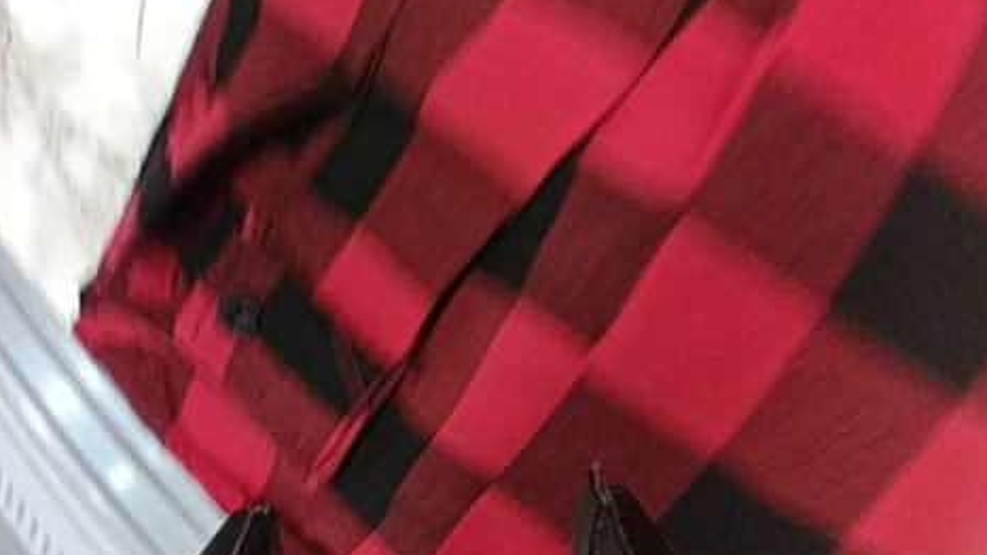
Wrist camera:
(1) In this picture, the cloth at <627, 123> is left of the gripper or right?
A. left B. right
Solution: B.
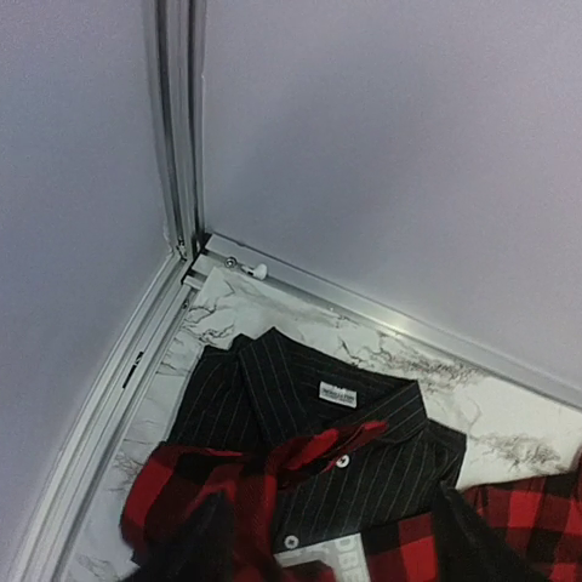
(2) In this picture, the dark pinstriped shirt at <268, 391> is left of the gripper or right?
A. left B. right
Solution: A.
